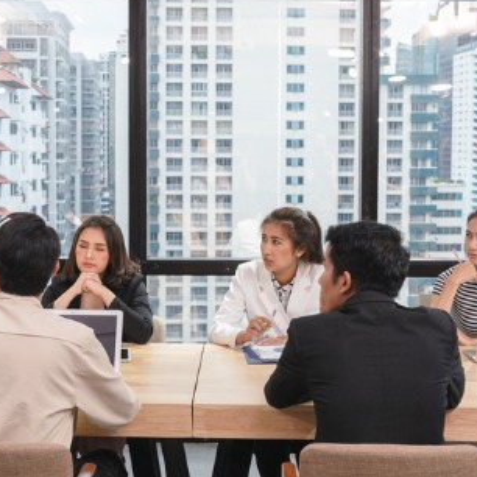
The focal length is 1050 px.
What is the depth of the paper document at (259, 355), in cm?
355.5
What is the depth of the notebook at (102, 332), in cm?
315.8
